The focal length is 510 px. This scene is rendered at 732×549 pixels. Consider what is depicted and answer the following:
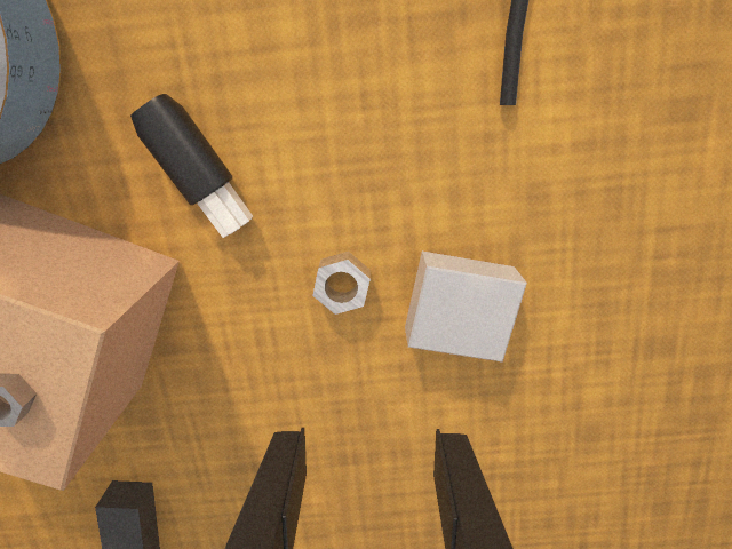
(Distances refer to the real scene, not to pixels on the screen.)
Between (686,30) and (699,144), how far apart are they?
1.51 inches

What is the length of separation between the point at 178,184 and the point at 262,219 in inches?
1.24

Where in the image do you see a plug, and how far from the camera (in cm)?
[190, 161], 16.8 cm

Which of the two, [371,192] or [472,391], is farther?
[472,391]

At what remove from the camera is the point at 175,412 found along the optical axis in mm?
219

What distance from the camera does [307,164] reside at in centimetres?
18.2

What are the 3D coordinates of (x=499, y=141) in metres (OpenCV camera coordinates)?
(0.047, -0.047, 0.179)

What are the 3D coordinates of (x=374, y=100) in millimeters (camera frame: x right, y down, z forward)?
(3, -59, 174)

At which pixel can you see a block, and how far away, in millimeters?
(463,307), 182 millimeters

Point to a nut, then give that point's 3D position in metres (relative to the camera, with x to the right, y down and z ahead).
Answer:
(340, 297), at (-0.010, 0.009, 0.194)

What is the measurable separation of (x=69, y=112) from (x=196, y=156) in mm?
50

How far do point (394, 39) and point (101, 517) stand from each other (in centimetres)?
22.5

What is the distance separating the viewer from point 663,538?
9.57 inches

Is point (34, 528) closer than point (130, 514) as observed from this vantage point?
No

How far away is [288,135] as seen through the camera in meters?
0.179

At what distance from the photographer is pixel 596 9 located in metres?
0.165

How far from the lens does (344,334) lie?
20.6cm

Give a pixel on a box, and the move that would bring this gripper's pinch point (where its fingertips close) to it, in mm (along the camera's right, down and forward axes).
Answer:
(72, 334), offset (-80, -19, 37)

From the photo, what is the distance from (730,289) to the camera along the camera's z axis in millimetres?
198

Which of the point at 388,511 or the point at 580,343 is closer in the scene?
the point at 580,343

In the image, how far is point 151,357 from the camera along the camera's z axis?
21.0cm
